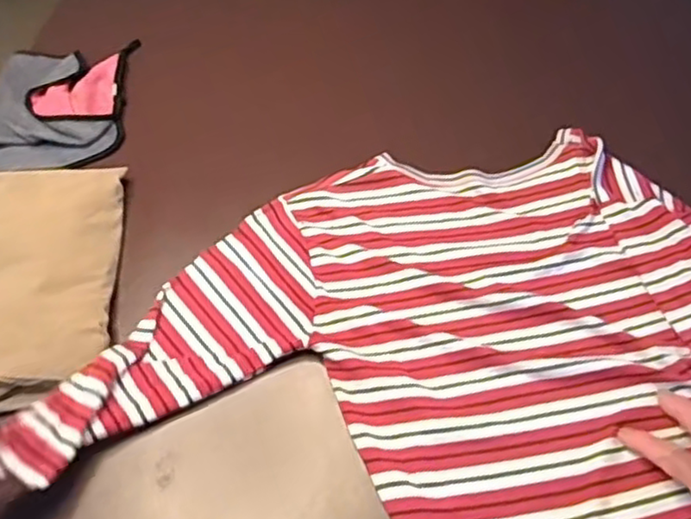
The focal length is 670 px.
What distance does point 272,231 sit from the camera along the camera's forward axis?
2.378 ft

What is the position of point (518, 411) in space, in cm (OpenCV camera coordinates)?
(15.2, 12.9, 61.1)

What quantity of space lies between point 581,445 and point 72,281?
1.595 feet

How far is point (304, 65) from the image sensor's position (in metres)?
1.000

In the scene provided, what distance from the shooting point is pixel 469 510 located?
56.7cm

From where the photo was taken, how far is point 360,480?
588 mm

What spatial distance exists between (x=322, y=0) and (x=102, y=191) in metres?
0.526

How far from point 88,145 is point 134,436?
0.367 meters

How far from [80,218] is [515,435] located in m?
0.473

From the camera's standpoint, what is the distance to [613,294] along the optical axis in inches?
25.73

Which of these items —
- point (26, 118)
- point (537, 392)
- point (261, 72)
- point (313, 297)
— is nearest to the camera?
point (537, 392)

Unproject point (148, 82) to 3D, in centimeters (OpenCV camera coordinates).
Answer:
(-26.8, -24.2, 89.4)

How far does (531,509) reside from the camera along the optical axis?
0.566 m

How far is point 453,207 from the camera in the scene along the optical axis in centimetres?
72.2

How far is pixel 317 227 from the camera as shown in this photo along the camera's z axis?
722mm

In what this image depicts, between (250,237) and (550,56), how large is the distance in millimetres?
531

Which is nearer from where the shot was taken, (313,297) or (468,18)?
(313,297)

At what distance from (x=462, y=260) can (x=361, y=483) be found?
0.755 ft

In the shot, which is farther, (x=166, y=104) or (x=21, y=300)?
(x=166, y=104)

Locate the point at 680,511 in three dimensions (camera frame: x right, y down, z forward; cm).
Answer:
(25.6, 18.9, 54.1)

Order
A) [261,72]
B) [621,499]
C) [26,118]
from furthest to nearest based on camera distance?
[261,72], [26,118], [621,499]

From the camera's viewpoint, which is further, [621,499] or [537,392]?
[537,392]

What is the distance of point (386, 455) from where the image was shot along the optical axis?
1.955 feet
